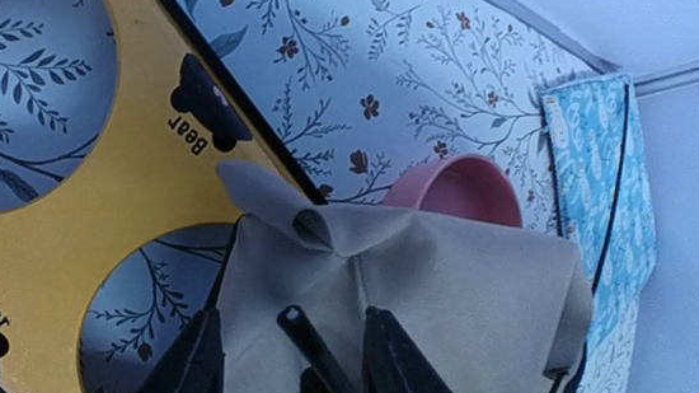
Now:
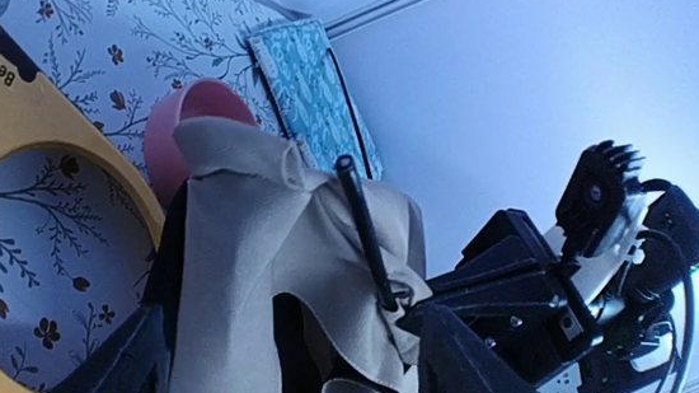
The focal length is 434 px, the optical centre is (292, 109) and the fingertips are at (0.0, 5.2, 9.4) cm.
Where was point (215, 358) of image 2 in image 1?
out of view
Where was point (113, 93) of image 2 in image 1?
[355, 153]
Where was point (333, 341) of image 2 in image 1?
out of view
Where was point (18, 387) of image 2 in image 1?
out of view
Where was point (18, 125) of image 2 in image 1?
[198, 200]
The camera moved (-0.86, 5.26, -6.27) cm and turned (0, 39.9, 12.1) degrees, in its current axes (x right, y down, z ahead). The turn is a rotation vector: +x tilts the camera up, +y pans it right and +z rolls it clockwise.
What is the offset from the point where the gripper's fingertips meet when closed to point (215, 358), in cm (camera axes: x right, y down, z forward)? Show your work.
Same point in image 1: out of view, so can't triangulate
Estimated depth ≈ 12.1 cm
Right of the camera ≈ -2.4 cm
Down from the camera ≈ 7.9 cm
From the fingertips = (right, down, depth) - fingertips = (-2.4, 7.9, 12.1) - (0.0, 5.2, 9.4) = (-2.4, 2.7, 2.7) cm
Between the fingers? no
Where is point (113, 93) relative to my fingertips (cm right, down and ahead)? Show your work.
Same point in image 1: (355, 153)
Lens distortion: small
Corrected for the turn = (355, 153) rotated by (0, -39.9, -12.1) degrees = (38, 180)
Shift in y = 180 - 93 = 87 px
Pixels from centre = 180 - 109 = 71 px
Depth = (focal length × move down - pixels from centre × move ahead) / shift = (434 × 5.26 - 71 × (-6.27)) / 87 = (2282.84 - (-445.17)) / 87 = 2728.01 / 87 = 31.4 cm
Right of the camera ≈ -13.7 cm
Down from the camera ≈ -1.3 cm
From the fingertips = (right, down, depth) - fingertips = (-13.7, -1.3, 31.4) - (0.0, 5.2, 9.4) = (-13.7, -6.5, 22.0) cm
Between the fingers? no
